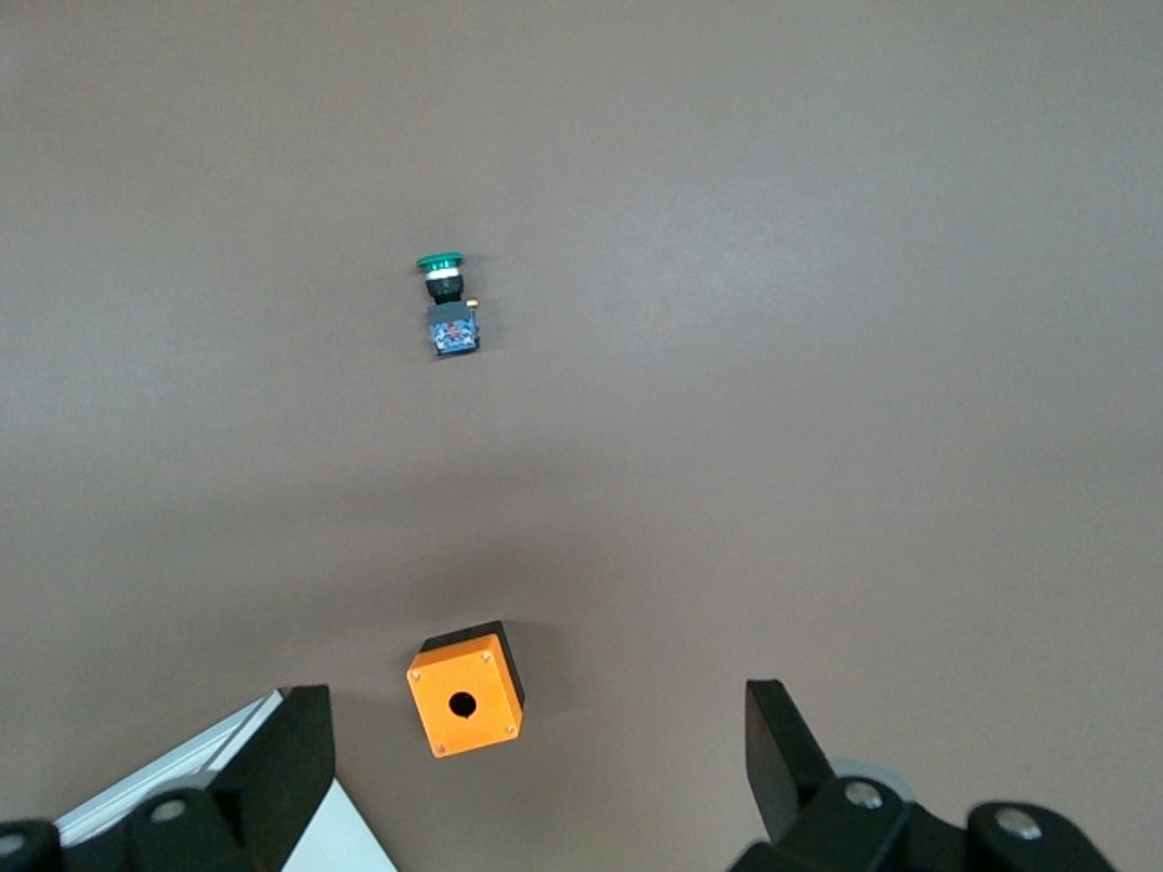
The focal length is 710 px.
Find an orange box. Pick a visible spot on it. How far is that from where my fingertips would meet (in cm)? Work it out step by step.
Where the fingertips would meet: pixel (539, 694), depth ≈ 16.4 cm
Orange box: pixel (462, 673), depth ≈ 55.7 cm
Forward = object depth − fingertip depth = 55.7 − 16.4 = 39.3 cm
Right of the fingertips ≈ -8.7 cm
Down from the fingertips ≈ 12.6 cm
Distance = √(forward² + right² + down²) = √(39.3² + (-8.7)² + 12.6²) = 42.2 cm
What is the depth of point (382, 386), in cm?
59.1
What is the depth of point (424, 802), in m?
0.641
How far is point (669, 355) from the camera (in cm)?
58.7
